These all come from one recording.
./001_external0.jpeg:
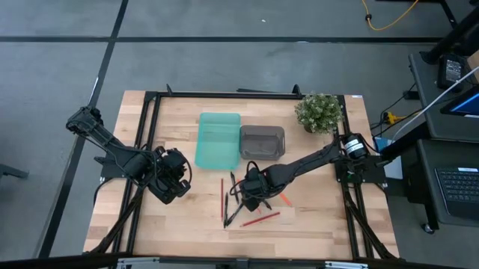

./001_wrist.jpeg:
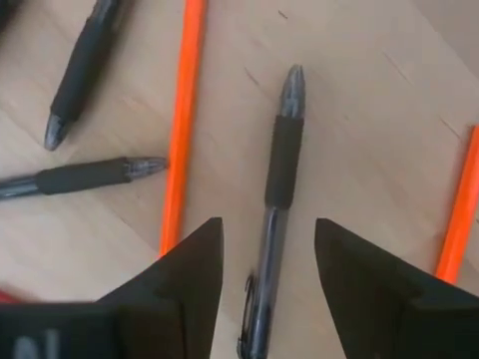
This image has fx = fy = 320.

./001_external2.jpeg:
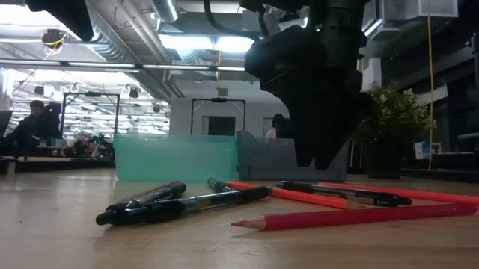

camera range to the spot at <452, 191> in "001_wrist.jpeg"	125 mm
